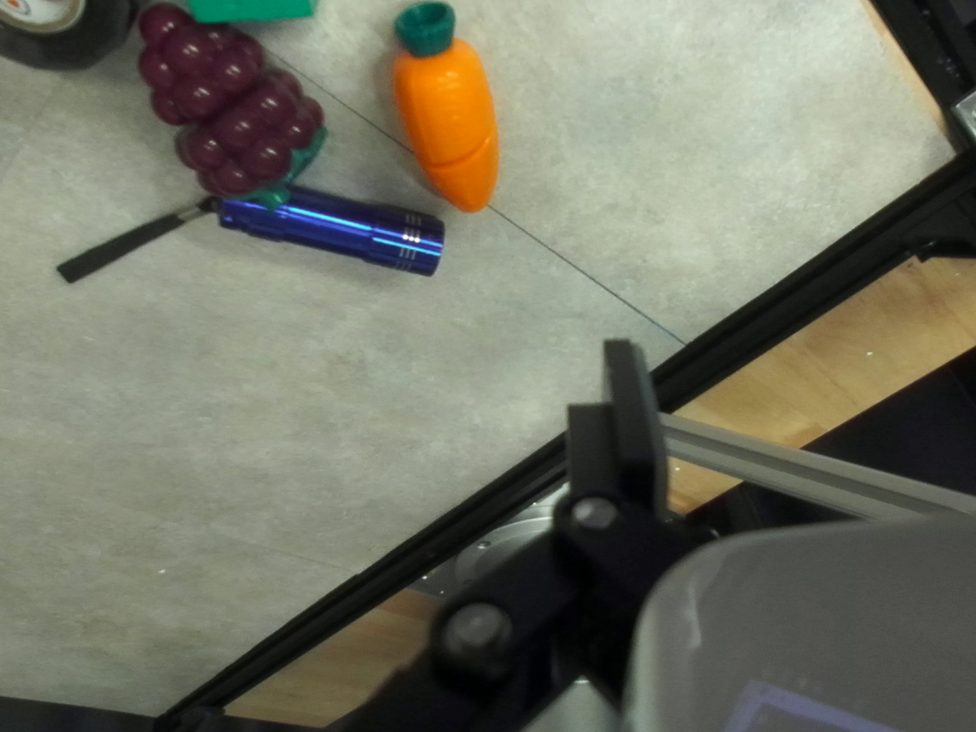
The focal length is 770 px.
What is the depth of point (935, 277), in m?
0.418
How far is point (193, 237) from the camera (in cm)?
32.8
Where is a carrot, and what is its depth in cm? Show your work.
Location: (443, 94)
Opposite edges: (416, 4), (477, 210)
Span in the image = √((477 − 416)² + (210 − 4)²) = 215 px
Real span ≈ 7.8 cm
Distance from the camera = focal length × real span ÷ span in the image = 770 × 7.8 ÷ 215 = 27.9 cm
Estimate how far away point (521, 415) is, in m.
0.448
